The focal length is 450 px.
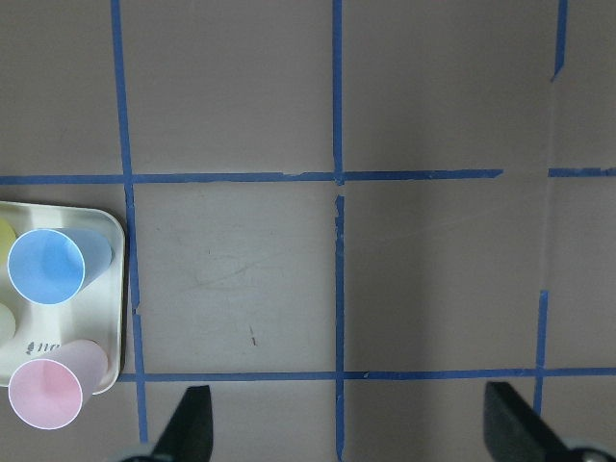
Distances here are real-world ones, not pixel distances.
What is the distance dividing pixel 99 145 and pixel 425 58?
0.38m

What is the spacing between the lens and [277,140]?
0.50 m

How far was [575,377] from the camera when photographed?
54.0cm

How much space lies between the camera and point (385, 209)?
20.12 inches

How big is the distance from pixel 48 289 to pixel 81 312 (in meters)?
0.07

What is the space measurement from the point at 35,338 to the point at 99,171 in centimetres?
21.6

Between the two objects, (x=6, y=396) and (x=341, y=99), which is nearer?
(x=341, y=99)

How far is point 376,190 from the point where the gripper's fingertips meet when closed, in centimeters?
36.9

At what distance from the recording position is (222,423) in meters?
0.55

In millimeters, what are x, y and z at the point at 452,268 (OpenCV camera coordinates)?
(166, 41, 521)

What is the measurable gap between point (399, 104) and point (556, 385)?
387 millimetres

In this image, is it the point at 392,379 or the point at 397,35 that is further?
the point at 392,379

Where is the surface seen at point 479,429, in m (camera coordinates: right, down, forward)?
(0.208, 0.243, 0.549)

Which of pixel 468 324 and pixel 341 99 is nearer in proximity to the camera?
pixel 341 99

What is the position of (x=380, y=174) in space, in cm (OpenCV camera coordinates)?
(7.9, -6.6, 50.6)

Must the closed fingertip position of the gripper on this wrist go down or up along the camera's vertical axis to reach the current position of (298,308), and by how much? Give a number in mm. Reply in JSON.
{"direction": "down", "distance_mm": 32}

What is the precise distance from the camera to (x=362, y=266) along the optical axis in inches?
20.47

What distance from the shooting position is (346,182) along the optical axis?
1.662 feet

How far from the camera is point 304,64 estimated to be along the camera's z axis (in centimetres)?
48.9

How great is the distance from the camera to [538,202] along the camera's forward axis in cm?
51.1

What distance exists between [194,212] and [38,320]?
22.8 centimetres

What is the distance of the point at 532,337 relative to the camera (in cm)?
53.3

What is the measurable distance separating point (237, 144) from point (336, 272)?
185mm

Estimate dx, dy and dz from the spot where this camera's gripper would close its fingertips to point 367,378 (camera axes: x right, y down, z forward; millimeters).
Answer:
(56, 119, 379)

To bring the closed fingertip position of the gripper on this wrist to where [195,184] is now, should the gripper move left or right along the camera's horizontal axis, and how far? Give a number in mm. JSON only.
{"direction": "left", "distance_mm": 143}
